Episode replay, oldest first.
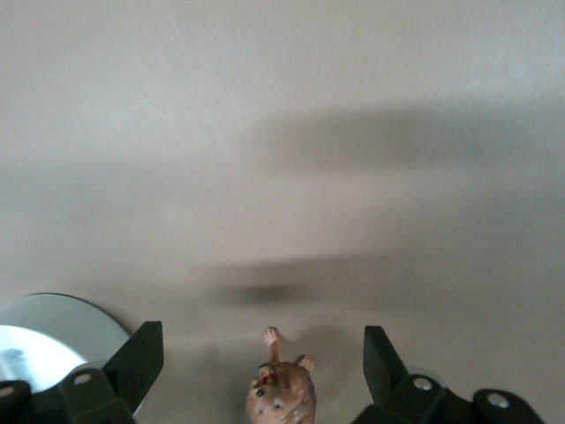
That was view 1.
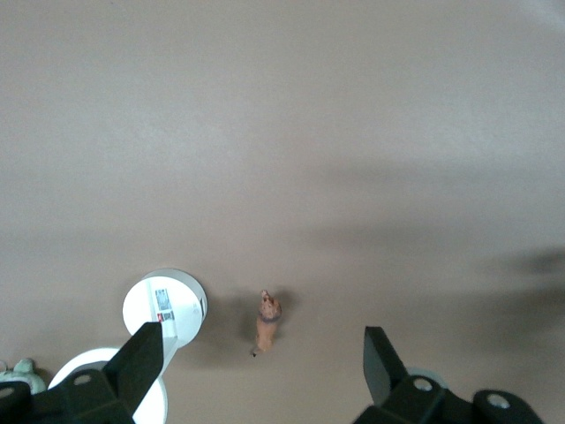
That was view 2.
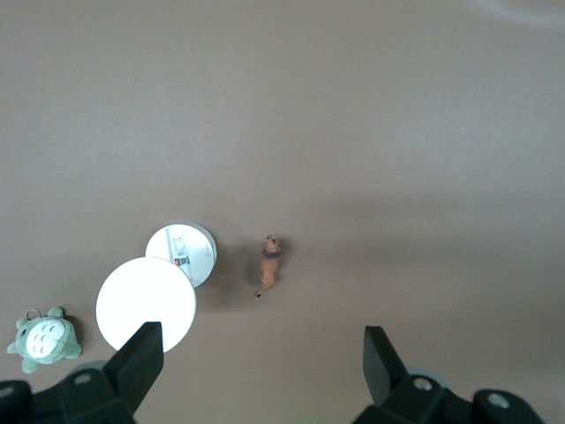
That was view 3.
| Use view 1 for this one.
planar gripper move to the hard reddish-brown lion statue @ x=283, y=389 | right by 0.9cm, then down by 1.4cm |
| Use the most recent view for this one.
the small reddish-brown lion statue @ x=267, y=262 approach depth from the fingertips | 40.2cm |
